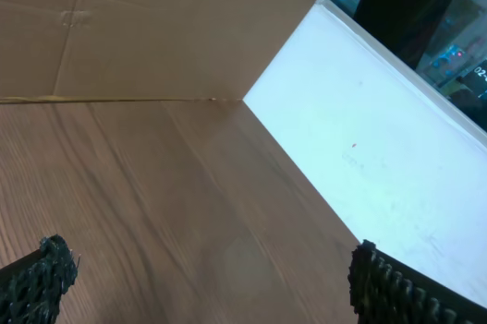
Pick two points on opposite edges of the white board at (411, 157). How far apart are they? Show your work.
True size: about 38.0 cm
Edges: (350, 230), (454, 107)
Size in pixels = sqrt((454 - 350)^2 + (230 - 107)^2) = 161 px
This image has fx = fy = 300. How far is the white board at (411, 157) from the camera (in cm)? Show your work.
Depth = focal length * true size / size in pixels = 300 * 38.0 / 161 = 70.8 cm
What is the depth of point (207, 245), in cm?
54.0
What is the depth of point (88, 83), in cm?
58.6
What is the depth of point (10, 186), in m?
0.429
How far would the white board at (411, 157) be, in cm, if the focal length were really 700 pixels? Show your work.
Depth = focal length * true size / size in pixels = 700 * 38.0 / 161 = 165.2 cm
